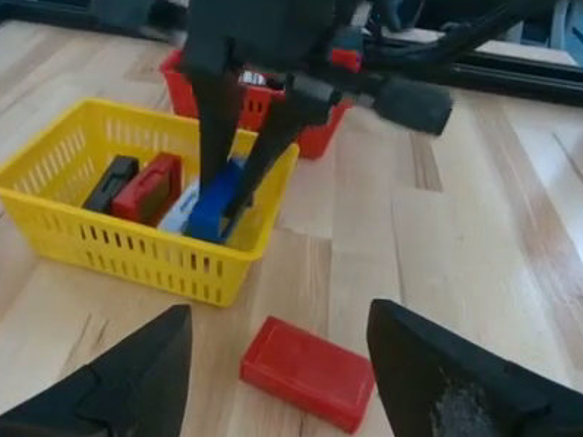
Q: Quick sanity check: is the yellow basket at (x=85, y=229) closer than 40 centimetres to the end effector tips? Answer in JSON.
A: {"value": true}
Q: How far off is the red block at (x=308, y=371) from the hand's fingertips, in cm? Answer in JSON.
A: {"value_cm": 13.1}
